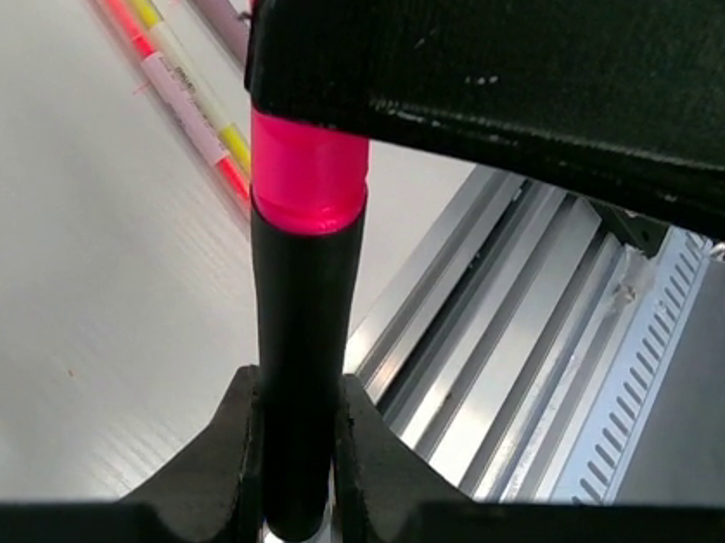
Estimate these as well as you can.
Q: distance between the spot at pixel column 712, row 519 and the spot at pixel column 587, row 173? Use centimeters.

approximately 4.5 cm

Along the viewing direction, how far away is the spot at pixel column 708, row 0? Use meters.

approximately 0.067 m

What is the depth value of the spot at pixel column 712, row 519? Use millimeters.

approximately 35 mm

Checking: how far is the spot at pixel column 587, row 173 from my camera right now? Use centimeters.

approximately 7.3 cm

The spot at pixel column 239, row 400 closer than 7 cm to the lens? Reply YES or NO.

NO

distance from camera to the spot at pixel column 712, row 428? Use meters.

approximately 0.426 m

